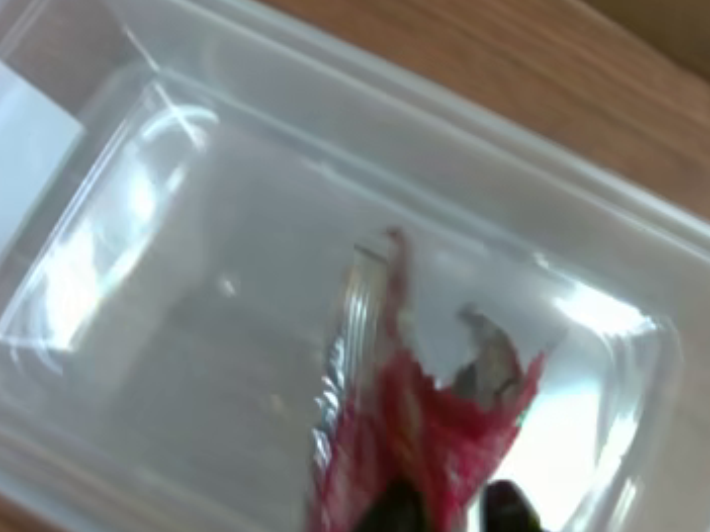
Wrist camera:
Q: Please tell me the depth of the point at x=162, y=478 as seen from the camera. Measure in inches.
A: 13 inches.
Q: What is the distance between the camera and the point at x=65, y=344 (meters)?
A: 0.34 meters.
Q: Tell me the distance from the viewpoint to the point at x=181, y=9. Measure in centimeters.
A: 27 centimeters.
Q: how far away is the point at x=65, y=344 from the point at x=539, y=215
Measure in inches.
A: 9 inches.
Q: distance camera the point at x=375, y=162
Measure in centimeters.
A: 33 centimeters.
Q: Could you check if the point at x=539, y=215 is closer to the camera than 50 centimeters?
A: Yes.
